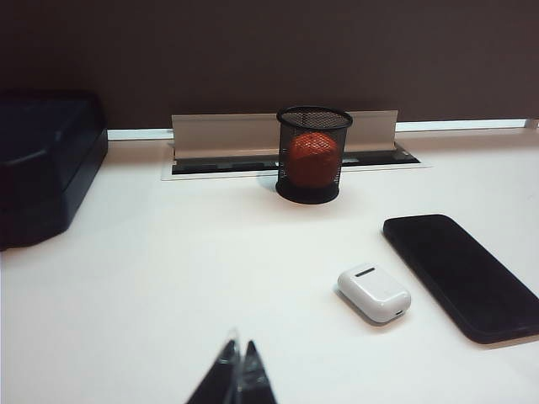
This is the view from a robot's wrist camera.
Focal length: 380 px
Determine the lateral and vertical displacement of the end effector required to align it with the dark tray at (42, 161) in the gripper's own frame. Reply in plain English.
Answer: It's 20.9 cm left and 5.9 cm down.
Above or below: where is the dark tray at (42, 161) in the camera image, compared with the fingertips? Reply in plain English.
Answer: The dark tray at (42, 161) appears above the fingertips in the camera image.
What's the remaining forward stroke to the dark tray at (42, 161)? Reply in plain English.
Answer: About 26.2 cm along the axis.
